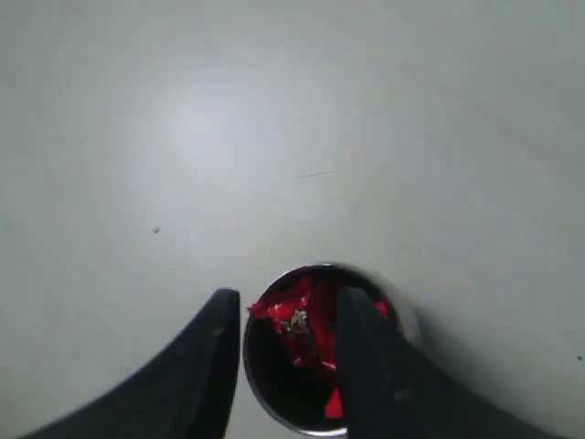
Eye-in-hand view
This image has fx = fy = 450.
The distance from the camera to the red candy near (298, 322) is 18.8 cm.
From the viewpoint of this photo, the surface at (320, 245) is 27.1 cm away.
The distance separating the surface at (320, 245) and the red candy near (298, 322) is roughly 8.8 cm.
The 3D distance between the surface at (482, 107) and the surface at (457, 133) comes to 2.0 cm.
